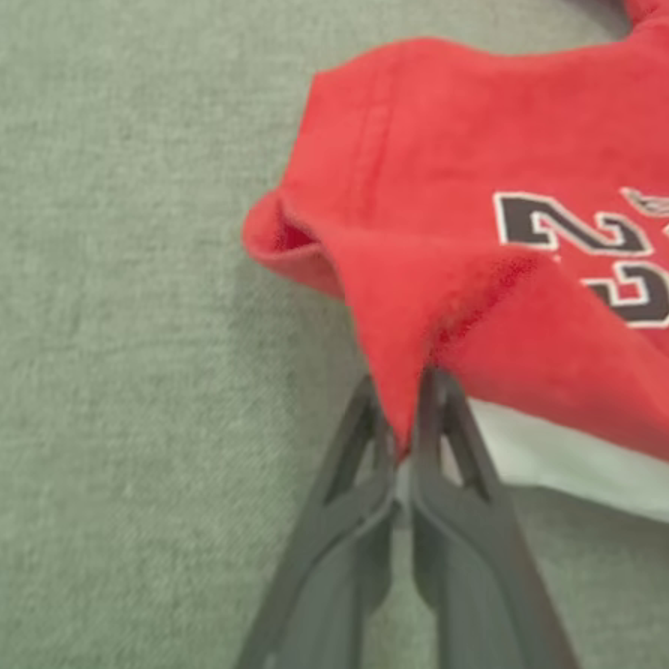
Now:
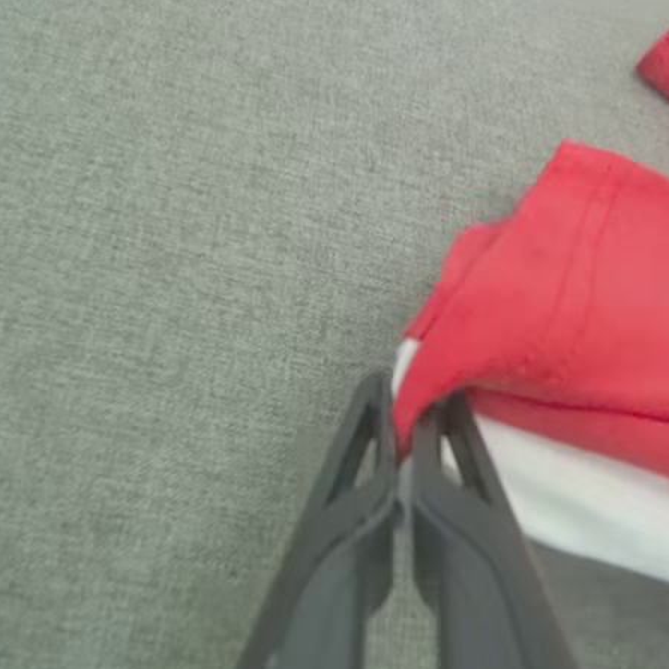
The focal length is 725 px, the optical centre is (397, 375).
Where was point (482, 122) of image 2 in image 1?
[262, 54]
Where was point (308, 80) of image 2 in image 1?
[54, 64]
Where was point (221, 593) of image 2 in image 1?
out of view
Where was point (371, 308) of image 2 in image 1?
[132, 283]
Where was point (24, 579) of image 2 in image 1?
out of view
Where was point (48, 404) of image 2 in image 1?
out of view
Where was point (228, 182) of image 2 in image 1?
out of view
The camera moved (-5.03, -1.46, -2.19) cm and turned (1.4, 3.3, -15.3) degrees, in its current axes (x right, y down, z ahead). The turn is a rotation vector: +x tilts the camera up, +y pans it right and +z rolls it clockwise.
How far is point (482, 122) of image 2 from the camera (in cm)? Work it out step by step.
Same point in image 1: (262, 54)
Lens distortion: small
Without the rotation = (262, 54) rotated by (-1.4, -3.3, 15.3) degrees = (308, 42)
Parallax in x = 308 - 482 = -174 px
Pixels from centre = 308 - 397 = -89 px
Depth = (focal length * move right - pixels from centre * move ahead) / parallax = (725 * (-5.03) - (-89) * (-2.19)) / (-174) = (-3646.75 - 194.91) / (-174) = -3841.66 / (-174) = 22.1 cm
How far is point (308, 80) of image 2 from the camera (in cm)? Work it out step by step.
Same point in image 1: (54, 64)
Lens distortion: too large to triangulate
Depth ≈ 20.3 cm
